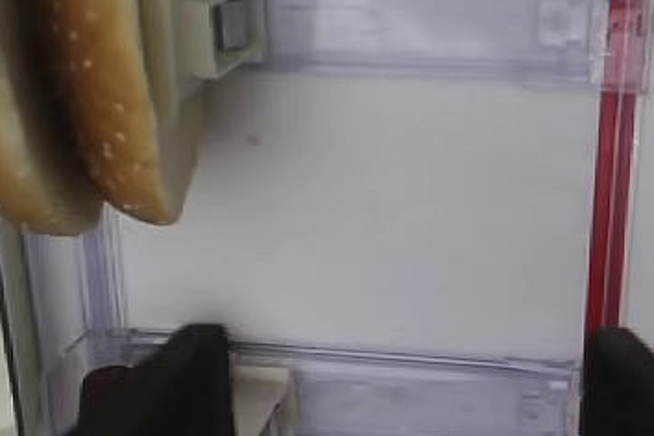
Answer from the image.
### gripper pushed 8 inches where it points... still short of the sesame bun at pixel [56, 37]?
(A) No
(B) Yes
A

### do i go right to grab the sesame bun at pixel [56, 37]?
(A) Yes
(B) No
B

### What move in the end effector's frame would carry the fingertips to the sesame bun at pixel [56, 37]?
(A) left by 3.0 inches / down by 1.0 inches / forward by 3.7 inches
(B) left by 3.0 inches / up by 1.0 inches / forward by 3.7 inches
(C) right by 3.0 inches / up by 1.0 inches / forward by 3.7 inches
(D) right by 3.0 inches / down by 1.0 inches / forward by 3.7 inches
B

